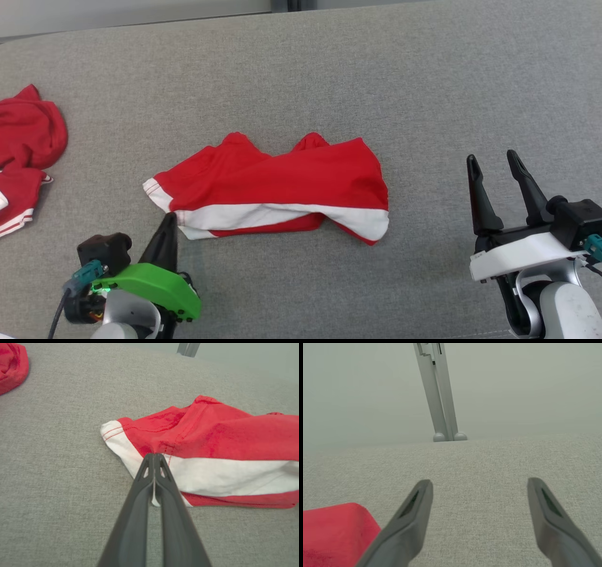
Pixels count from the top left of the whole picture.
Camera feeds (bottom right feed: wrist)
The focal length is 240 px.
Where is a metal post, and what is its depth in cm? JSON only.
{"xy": [428, 365], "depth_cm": 63.5}
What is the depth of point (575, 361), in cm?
58.4
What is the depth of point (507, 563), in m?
0.217
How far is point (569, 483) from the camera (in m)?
0.295
